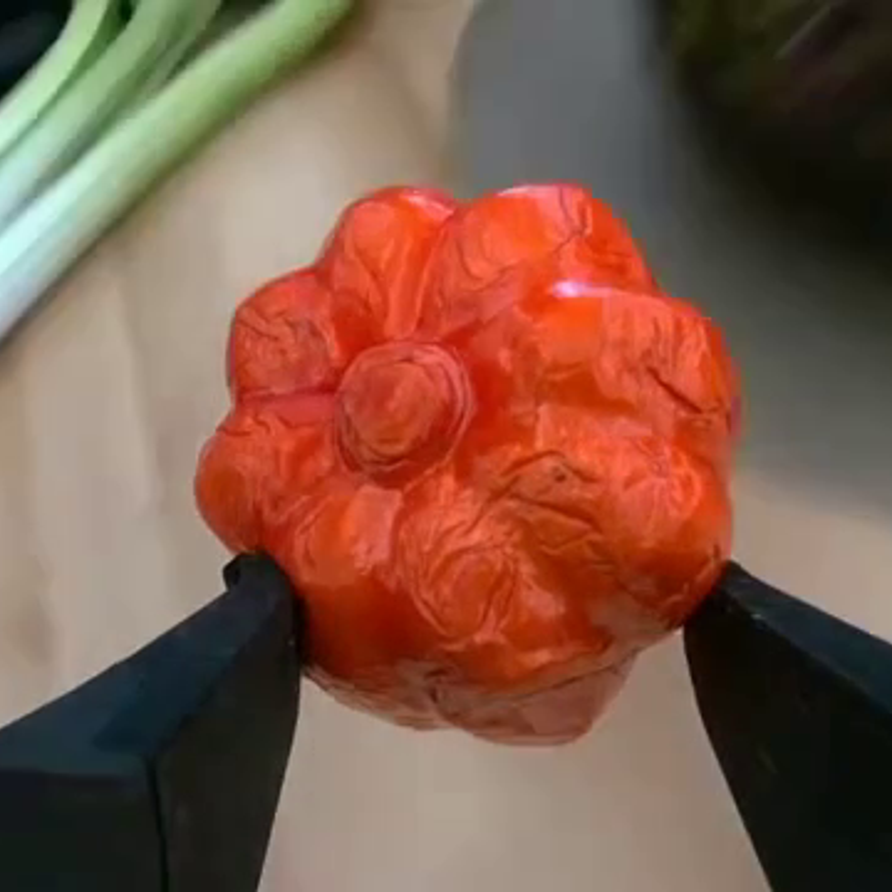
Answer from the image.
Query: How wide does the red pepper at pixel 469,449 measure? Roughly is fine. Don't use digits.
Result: Two inches
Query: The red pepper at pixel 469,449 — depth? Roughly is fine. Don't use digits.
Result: Four inches
